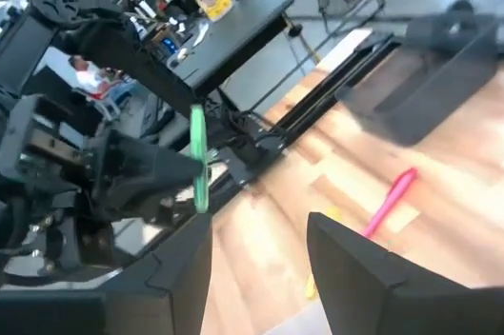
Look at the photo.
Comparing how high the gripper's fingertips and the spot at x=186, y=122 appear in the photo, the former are lower.
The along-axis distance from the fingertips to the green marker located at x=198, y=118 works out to 15.2 cm.
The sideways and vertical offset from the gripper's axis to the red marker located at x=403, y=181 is 22.2 cm right and 10.2 cm down.
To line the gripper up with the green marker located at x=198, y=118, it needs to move 3.8 cm left.
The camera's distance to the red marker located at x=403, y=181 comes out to 41.8 cm.
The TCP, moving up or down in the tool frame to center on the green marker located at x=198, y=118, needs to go 1.0 cm up.
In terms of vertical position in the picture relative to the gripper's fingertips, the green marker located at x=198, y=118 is further up.
